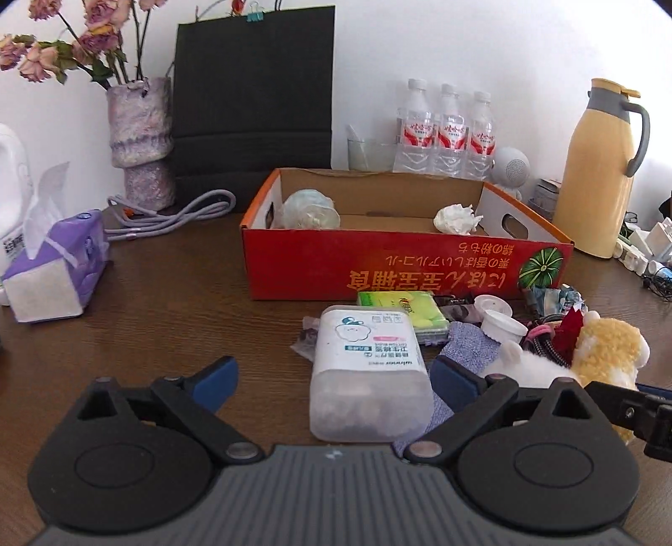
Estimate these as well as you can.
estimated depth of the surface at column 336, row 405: 0.15m
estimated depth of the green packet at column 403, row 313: 0.20m
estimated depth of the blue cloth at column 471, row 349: 0.21m
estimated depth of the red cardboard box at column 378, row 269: 0.26m
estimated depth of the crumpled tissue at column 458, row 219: 0.41m
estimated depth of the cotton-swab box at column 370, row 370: 0.16m
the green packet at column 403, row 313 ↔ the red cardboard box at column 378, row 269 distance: 0.07m
